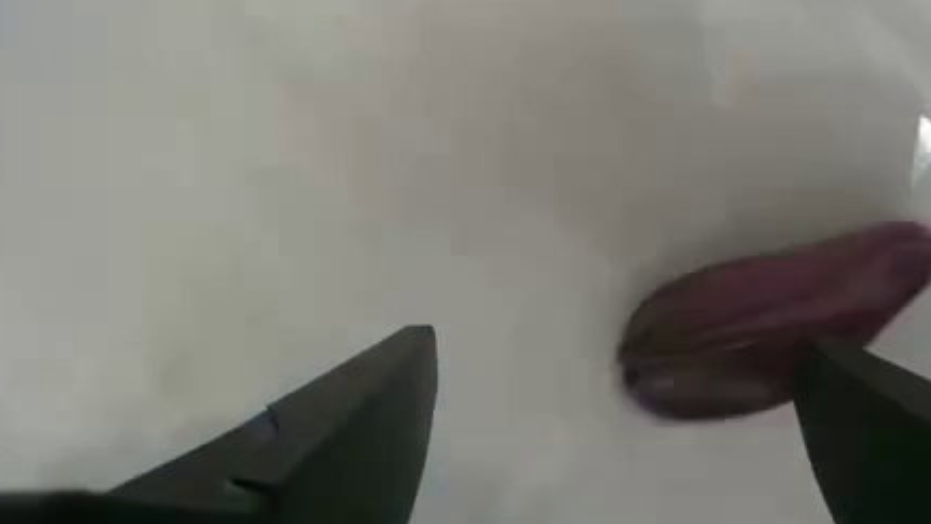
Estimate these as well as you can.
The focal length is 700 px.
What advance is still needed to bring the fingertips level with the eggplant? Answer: approx. 0.018 m
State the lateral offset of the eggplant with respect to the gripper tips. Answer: right 0.030 m
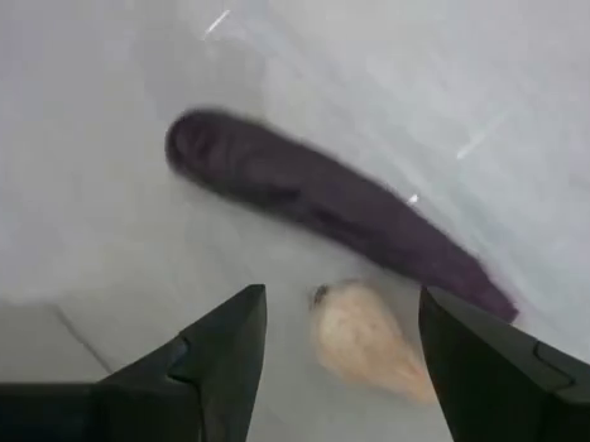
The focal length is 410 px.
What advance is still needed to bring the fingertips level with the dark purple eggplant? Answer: approx. 0.061 m
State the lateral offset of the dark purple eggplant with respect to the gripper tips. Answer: left 0.001 m
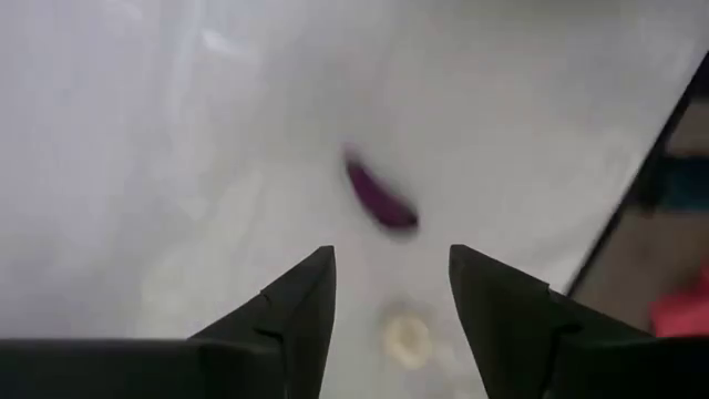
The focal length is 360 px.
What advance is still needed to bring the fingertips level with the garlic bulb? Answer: approx. 0.114 m
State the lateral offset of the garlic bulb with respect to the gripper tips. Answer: right 0.024 m
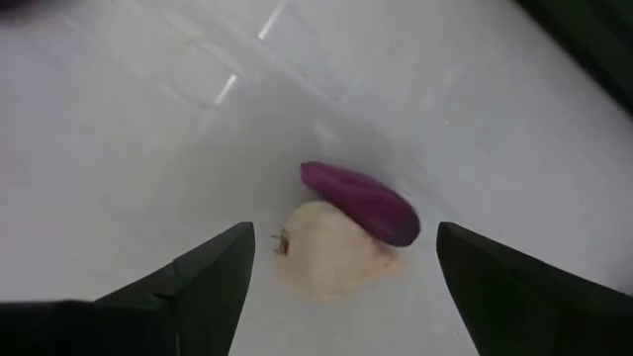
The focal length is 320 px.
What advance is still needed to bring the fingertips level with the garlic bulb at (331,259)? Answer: approx. 0.014 m
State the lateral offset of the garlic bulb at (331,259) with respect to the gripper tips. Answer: left 0.005 m
